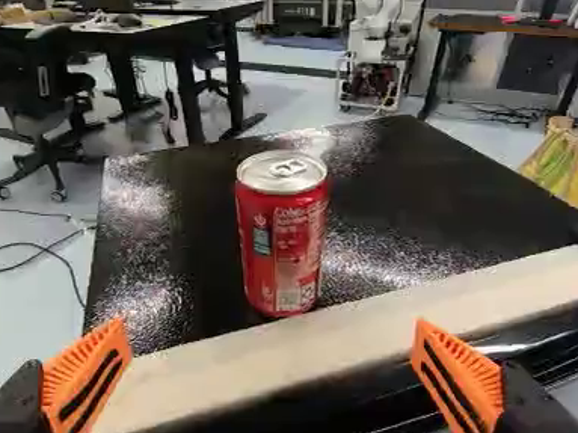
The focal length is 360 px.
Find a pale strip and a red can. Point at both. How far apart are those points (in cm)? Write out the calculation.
Pale strip: at (196, 379), depth ≈ 22.2 cm
Red can: at (279, 184), depth ≈ 20.4 cm
Offset in the image plane ≈ 12.7 cm
Depth offset = 22.2 - 20.4 = 1.8 cm
Distance = sqrt(offset in the image plane^2 + depth offset^2) = sqrt(12.7^2 + 1.8^2) = 12.8 cm
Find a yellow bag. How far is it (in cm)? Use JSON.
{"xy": [568, 165], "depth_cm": 177.8}
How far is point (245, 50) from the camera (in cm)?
499.8
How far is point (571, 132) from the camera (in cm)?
184.6
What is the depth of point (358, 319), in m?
0.256
